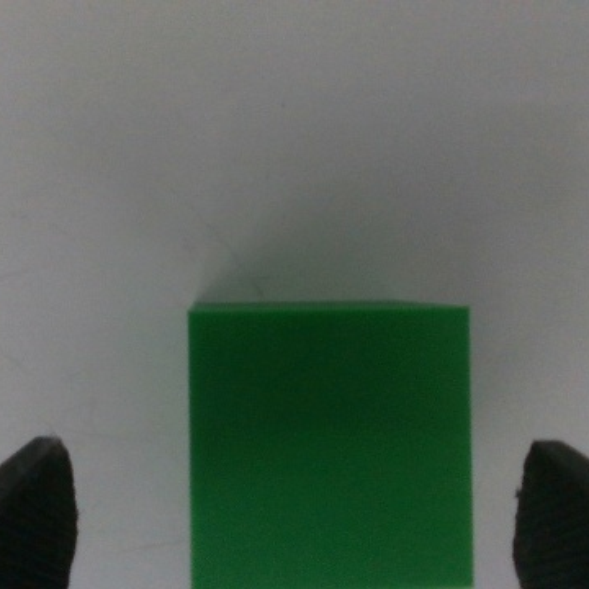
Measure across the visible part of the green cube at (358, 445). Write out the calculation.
Physical size ~ 4.8 cm
Endpoints: (190, 447), (469, 444)
Size in pixels = sqrt((469 - 190)**2 + (447 - 444)**2) = 279 px
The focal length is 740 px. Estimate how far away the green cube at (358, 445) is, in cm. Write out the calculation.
Depth = focal length * physical size / size in pixels = 740 * 4.8 / 279 = 12.7 cm
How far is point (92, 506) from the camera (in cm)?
17.0
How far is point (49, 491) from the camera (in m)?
0.106
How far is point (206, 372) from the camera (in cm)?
12.5
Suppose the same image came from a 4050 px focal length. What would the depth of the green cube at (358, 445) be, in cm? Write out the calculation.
Depth = focal length * physical size / size in pixels = 4050 * 4.8 / 279 = 69.7 cm
